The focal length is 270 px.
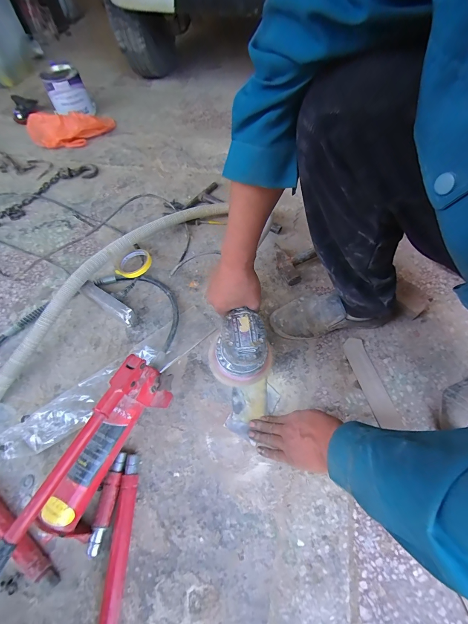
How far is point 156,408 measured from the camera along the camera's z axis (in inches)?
22.23

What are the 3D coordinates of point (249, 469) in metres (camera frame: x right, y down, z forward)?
(0.030, 0.300, 0.505)

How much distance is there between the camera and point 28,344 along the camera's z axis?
0.591 m

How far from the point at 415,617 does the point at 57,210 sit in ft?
4.194

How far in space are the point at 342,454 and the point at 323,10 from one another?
0.451 metres

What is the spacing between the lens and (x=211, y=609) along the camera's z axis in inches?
16.49

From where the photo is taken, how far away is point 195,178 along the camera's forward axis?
93.6 centimetres

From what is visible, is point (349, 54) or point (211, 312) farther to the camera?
point (211, 312)

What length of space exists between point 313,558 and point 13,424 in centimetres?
63.4

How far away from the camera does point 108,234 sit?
2.677ft

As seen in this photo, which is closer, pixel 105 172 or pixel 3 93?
pixel 105 172

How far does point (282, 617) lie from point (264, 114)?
71.0cm

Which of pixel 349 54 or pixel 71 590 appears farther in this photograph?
pixel 71 590

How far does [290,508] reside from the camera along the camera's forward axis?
47.9cm

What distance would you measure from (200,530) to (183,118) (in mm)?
1455

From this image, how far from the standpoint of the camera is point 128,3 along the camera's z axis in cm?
100.6

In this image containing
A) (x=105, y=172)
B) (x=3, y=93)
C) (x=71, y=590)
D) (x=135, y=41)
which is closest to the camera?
(x=71, y=590)

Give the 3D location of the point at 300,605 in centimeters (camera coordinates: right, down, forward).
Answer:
(10.5, 46.2, 41.9)

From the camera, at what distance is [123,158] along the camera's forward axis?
0.991 m

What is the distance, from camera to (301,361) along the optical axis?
60.8cm

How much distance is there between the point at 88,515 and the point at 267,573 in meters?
0.321

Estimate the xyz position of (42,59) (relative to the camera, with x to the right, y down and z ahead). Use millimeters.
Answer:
(-1145, -1507, 1588)

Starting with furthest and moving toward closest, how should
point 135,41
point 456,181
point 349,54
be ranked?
point 135,41, point 349,54, point 456,181
